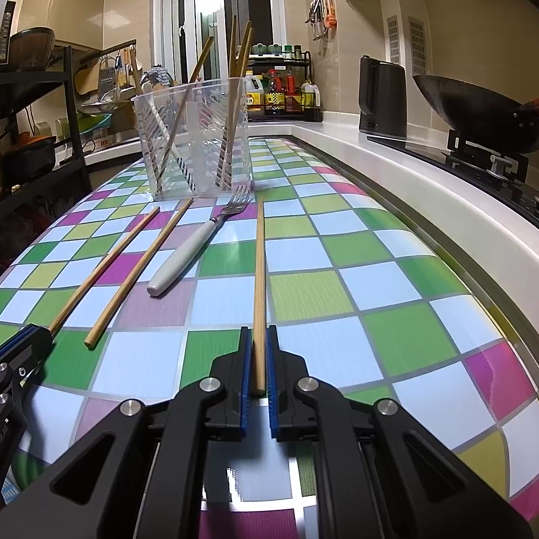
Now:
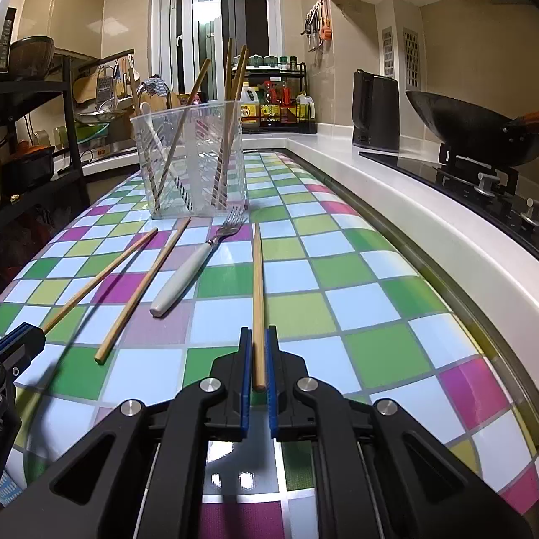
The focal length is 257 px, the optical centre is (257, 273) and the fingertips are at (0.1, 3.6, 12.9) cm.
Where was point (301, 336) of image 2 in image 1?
[315, 318]
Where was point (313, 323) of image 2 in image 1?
[327, 302]
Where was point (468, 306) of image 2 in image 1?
[487, 289]
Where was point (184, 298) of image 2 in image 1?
[184, 277]
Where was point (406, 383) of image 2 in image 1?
[431, 370]
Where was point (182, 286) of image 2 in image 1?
[183, 265]
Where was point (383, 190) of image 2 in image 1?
[395, 169]
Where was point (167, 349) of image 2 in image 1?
[165, 332]
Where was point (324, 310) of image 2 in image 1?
[339, 288]
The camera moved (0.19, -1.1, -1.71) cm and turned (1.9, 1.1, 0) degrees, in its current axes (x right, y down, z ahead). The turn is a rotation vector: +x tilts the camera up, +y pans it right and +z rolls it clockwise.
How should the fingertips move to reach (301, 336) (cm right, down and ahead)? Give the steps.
Match in image 1: (315, 318)
Lens distortion: too large to triangulate
Estimated depth ~ 16.2 cm
Right of the camera ~ 2.9 cm
Down from the camera ~ 4.1 cm
Offset = (right, down, depth) - fingertips = (2.9, 4.1, 16.2) - (0.1, 3.6, 12.9) = (2.8, 0.5, 3.3) cm
If I closed now, would that point be between the fingertips? no
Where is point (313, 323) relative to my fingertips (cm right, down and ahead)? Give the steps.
Match in image 1: (327, 302)
Lens distortion: small
Without the rotation = (327, 302) rotated by (-1.9, -1.1, 0) degrees = (322, 310)
Shift in y = 310 - 323 = -13 px
Pixels from centre = 310 - 273 = 37 px
Depth = (focal length * move down - pixels from centre * move ahead) / shift = (257 * (-1.1) - 37 * (-1.71)) / (-13) = (-282.7 - (-63.27)) / (-13) = -219.43 / (-13) = 16.9 cm
Right of the camera ~ 3.8 cm
Down from the camera ~ 3.4 cm
Offset = (right, down, depth) - fingertips = (3.8, 3.4, 16.9) - (0.1, 3.6, 12.9) = (3.7, -0.2, 4.0) cm
If I closed now, would that point be between the fingertips? no
